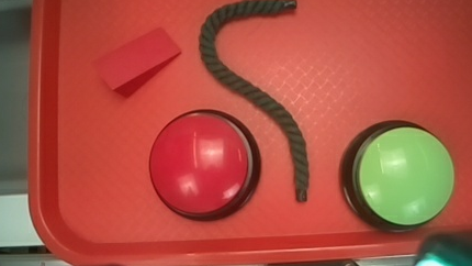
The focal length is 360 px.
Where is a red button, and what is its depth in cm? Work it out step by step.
Position in the image: (201, 165)
Opposite edges: (149, 165), (259, 165)
Size in the image = 259 − 149 = 110 px
Physical size ≈ 8.3 cm
Distance from the camera = focal length × physical size ÷ size in the image = 360 × 8.3 ÷ 110 = 27.2 cm
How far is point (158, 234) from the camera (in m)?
0.287
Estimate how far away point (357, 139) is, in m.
0.288
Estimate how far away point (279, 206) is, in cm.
29.2
